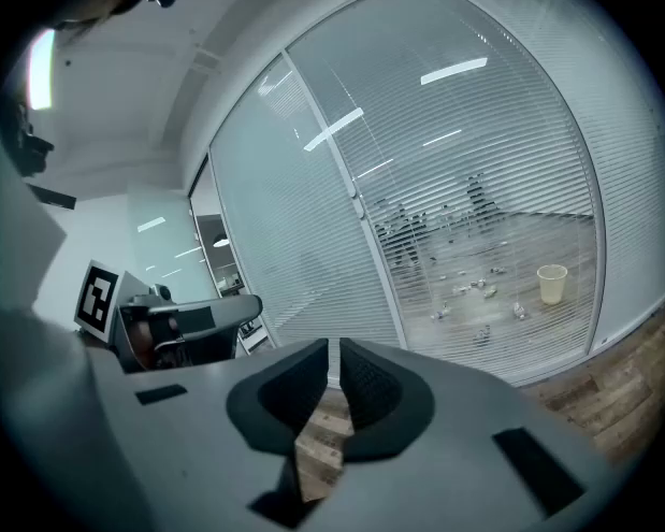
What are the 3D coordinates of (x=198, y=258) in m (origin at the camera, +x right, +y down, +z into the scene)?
(-1.805, -0.093, 1.814)

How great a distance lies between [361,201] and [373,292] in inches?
17.58

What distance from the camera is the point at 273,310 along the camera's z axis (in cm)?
123.8

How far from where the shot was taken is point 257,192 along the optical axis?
0.993 meters

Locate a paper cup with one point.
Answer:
[552, 283]

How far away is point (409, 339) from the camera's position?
760 mm

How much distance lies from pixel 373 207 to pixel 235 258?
1221mm

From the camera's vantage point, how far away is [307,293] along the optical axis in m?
1.009

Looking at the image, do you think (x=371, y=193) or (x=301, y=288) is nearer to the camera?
(x=371, y=193)

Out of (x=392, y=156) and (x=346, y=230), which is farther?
(x=346, y=230)

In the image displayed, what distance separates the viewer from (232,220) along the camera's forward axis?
1209 millimetres

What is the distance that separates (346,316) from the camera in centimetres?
91.5

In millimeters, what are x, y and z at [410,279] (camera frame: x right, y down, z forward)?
(354, 64, 691)

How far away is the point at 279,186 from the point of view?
895 mm

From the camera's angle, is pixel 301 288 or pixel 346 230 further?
pixel 301 288

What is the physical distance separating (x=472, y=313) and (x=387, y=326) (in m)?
0.419

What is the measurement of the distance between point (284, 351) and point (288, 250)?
95.1cm

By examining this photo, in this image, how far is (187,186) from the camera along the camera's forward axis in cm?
156.0
